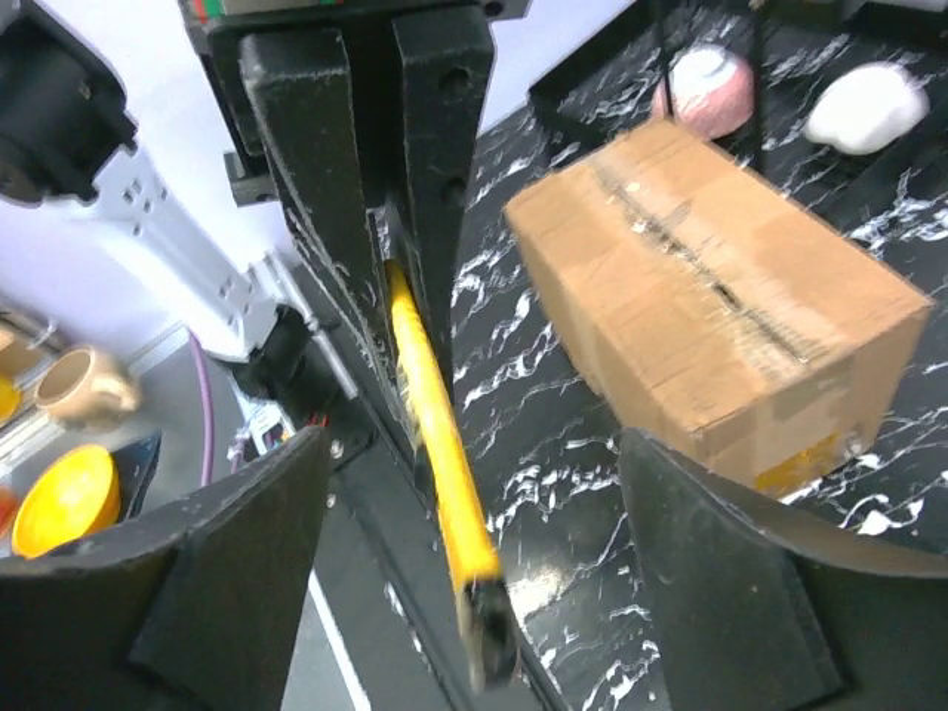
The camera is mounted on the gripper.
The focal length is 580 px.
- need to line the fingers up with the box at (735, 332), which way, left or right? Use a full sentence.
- In the photo, the box at (735, 332) is found to the right of the gripper.
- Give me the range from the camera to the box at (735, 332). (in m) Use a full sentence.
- From the lens, the box at (735, 332) is about 0.329 m away.
